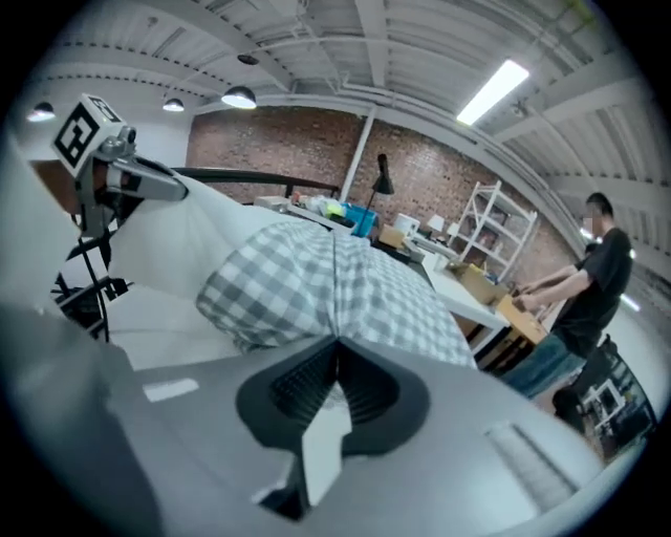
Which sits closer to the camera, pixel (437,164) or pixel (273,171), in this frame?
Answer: pixel (437,164)
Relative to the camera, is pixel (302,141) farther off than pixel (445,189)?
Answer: yes
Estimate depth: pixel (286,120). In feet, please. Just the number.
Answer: 8.4
